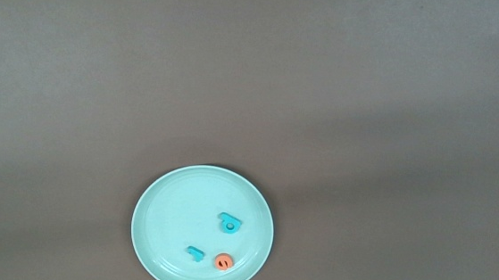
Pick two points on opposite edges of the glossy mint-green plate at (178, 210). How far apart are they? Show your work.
Actual size ≈ 19.7 cm
Opposite edges: (131, 230), (272, 230)
Size in pixels = 272 - 131 = 141 px
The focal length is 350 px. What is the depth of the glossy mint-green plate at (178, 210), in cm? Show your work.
Depth = focal length · actual size / size in pixels = 350 · 19.7 / 141 = 48.9 cm
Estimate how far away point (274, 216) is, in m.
0.499
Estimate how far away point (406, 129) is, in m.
0.460
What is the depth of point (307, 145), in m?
0.467
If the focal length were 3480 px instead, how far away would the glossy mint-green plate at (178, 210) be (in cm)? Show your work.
Depth = focal length · actual size / size in pixels = 3480 · 19.7 / 141 = 486.2 cm
